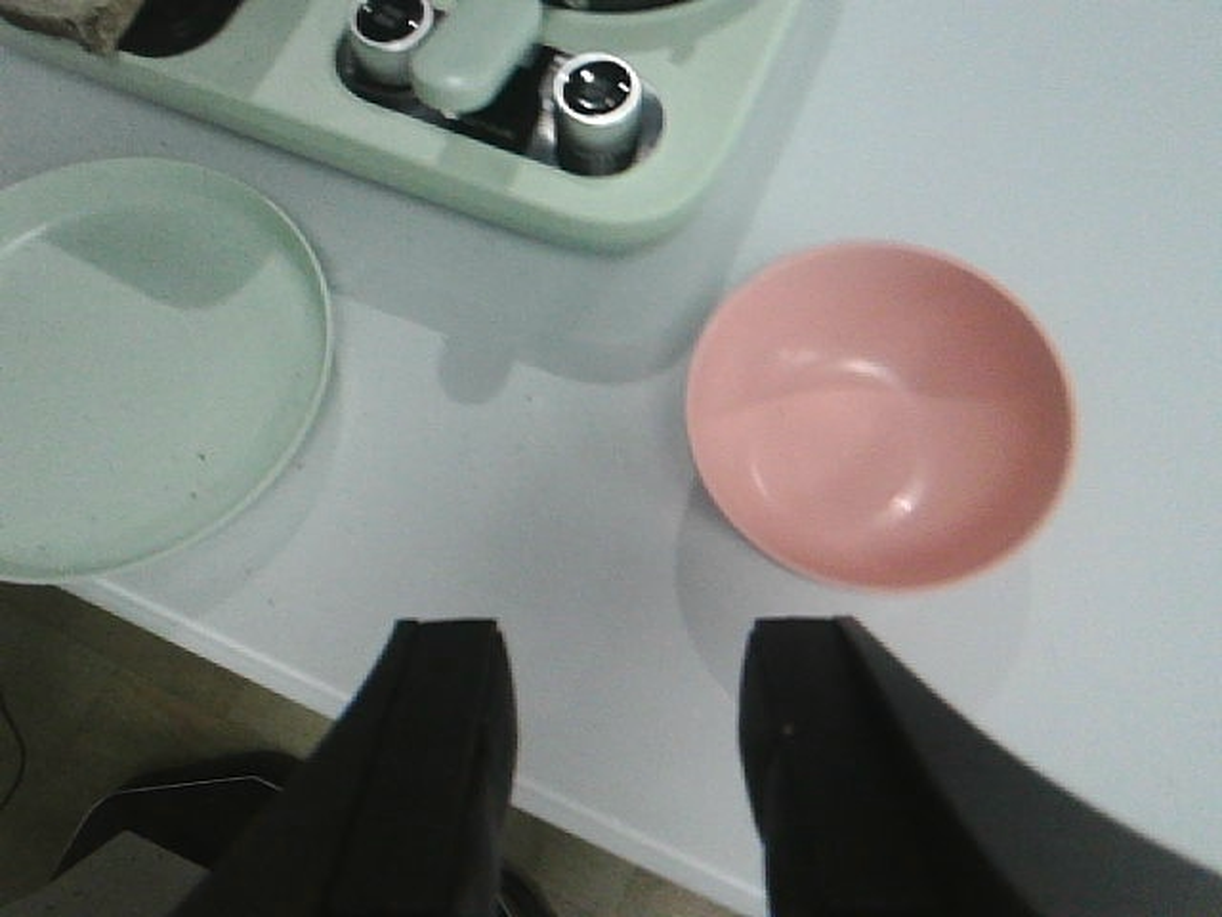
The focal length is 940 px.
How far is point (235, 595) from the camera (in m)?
0.364
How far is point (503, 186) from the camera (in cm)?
35.7
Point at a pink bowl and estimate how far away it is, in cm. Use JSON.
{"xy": [881, 411], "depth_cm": 37.5}
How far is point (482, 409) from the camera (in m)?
0.390
